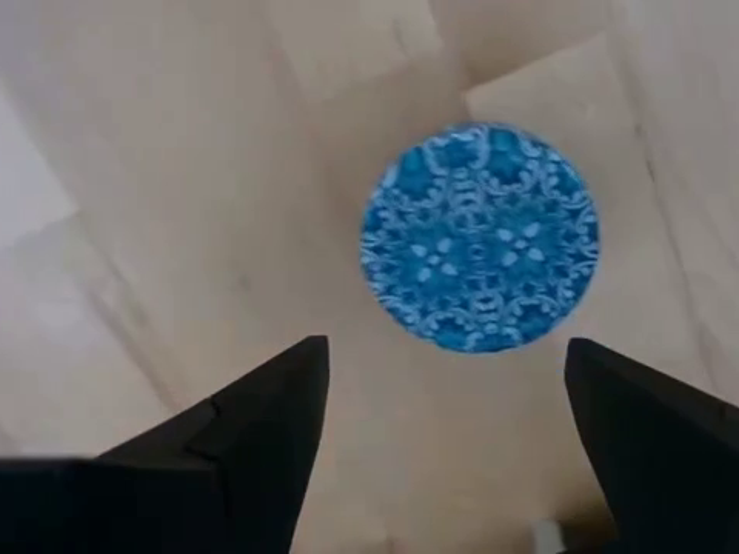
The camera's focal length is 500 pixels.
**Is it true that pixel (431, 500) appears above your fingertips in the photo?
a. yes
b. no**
b

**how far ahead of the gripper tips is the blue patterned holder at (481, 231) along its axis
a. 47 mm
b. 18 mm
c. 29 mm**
c

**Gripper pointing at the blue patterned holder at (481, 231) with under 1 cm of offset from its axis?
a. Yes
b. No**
b

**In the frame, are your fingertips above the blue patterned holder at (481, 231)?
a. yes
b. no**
b

